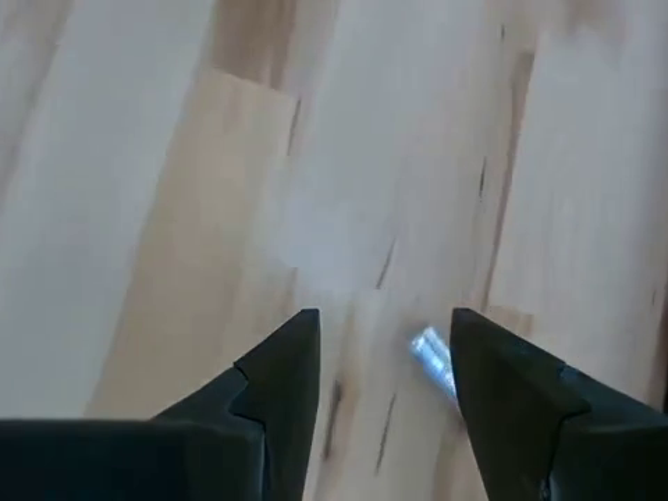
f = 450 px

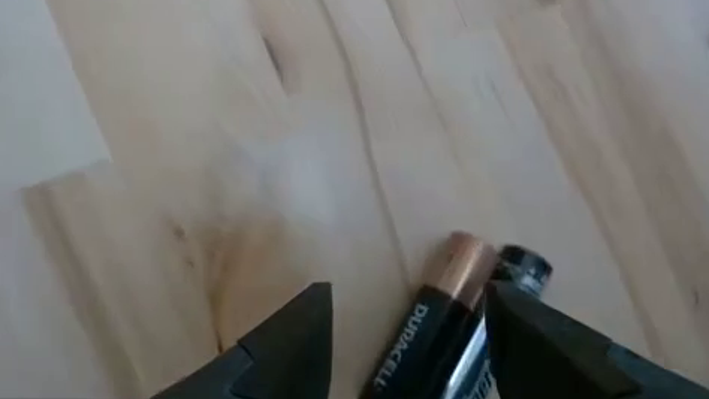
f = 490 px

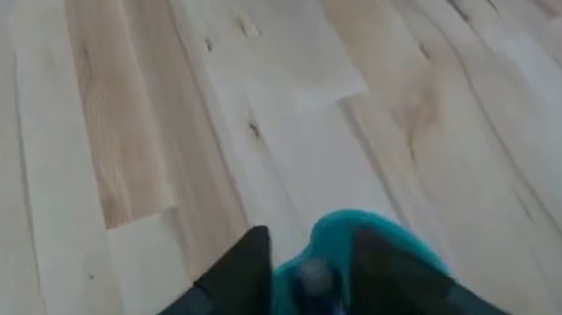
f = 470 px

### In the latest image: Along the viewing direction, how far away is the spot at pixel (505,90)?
About 276 mm.

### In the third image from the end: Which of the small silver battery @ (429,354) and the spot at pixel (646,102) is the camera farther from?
The spot at pixel (646,102).

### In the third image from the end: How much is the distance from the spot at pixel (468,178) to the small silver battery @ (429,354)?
About 72 mm.

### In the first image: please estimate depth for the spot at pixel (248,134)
About 163 mm.

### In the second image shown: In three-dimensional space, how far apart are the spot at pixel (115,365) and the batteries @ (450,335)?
About 76 mm.

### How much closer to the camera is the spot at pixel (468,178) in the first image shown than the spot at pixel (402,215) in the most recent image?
68 mm.

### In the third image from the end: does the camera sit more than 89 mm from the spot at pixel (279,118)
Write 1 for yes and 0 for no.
1

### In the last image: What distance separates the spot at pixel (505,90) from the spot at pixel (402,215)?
About 100 mm.

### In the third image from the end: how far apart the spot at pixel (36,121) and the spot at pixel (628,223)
About 236 mm.

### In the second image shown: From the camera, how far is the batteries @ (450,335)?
About 113 mm.

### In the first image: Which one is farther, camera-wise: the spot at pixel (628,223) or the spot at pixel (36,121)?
The spot at pixel (628,223).

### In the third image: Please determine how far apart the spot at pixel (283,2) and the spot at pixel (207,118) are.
About 104 mm.

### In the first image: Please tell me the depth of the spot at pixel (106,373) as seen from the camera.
About 144 mm.

